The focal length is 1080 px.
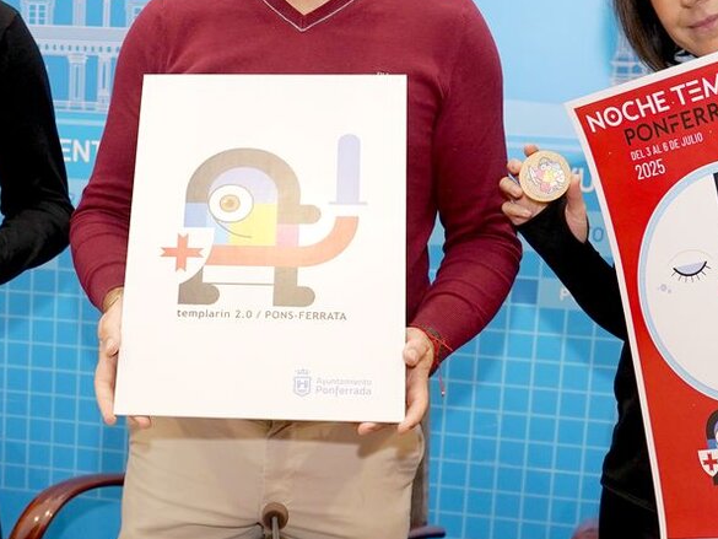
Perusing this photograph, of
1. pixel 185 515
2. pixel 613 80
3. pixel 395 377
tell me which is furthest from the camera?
pixel 613 80

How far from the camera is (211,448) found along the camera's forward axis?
1.73m

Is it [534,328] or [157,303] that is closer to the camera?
[157,303]

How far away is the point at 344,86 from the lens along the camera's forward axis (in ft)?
4.72

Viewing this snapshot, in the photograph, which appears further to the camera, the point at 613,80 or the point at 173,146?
the point at 613,80

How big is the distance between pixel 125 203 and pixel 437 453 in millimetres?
1377

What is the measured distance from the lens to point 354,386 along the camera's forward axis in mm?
1384

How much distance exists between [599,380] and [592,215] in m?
0.41

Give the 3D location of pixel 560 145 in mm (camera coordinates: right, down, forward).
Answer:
(496, -307, 2675)

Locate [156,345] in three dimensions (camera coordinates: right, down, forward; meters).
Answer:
(-0.27, 0.10, 1.40)

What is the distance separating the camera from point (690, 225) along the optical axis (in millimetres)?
1471

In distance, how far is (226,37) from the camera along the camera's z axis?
171 cm

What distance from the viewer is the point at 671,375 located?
1.49 meters

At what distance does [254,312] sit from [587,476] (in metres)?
1.62

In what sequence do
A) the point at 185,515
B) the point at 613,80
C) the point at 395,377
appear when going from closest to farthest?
the point at 395,377, the point at 185,515, the point at 613,80

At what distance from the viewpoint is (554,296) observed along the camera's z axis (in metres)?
2.73

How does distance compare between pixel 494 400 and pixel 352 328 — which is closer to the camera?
pixel 352 328

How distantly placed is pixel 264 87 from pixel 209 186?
0.15 m

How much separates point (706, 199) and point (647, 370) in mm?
246

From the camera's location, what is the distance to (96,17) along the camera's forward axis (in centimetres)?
278

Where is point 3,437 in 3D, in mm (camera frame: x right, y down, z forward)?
(-990, 467, 2972)

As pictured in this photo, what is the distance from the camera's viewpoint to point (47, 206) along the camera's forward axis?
192 cm

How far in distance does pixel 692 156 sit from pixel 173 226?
0.70 meters
